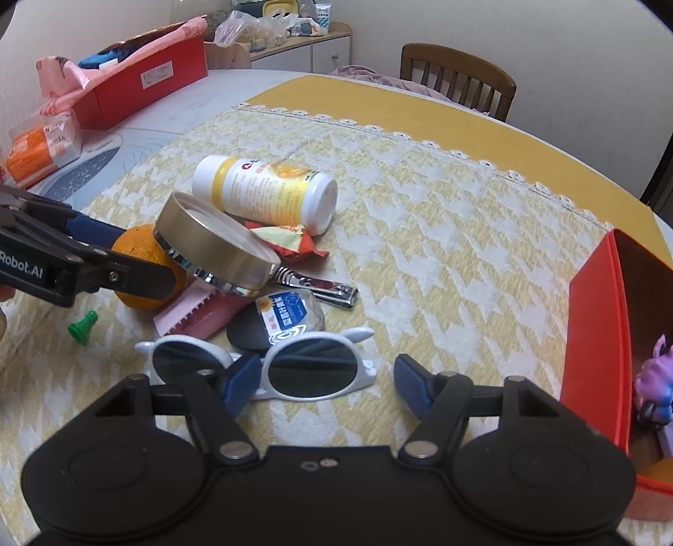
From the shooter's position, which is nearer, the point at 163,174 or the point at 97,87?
the point at 163,174

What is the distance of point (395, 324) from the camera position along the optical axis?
18.4 centimetres

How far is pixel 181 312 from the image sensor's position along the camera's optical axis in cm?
16.1

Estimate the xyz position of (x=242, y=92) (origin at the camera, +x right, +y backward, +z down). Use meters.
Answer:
(-0.160, -0.462, -0.315)

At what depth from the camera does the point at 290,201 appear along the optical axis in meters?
0.199

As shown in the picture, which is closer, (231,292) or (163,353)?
(163,353)

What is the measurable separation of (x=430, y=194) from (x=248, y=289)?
0.189 metres

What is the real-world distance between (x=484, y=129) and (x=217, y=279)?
417 millimetres

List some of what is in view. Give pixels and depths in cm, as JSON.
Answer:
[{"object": "small green peg", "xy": [83, 327], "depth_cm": 15.9}, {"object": "blue label", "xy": [290, 313], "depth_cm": 16.6}, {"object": "red box", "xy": [594, 336], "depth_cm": 14.0}, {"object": "red-and-yellow snack packet", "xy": [290, 239], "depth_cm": 19.3}, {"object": "pink comb", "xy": [185, 313], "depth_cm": 16.0}, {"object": "metal nail clipper", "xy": [324, 290], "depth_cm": 19.0}]

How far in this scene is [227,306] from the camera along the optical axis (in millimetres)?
166

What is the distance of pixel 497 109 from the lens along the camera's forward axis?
766 millimetres

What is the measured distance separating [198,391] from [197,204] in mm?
106

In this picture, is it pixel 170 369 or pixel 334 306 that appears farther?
pixel 334 306

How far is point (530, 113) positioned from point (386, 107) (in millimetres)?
846

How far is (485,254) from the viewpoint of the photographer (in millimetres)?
225

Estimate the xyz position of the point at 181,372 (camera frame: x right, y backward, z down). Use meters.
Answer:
(-0.072, -0.127, 0.045)

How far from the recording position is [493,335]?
0.589ft

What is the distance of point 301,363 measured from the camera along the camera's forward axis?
0.137 metres
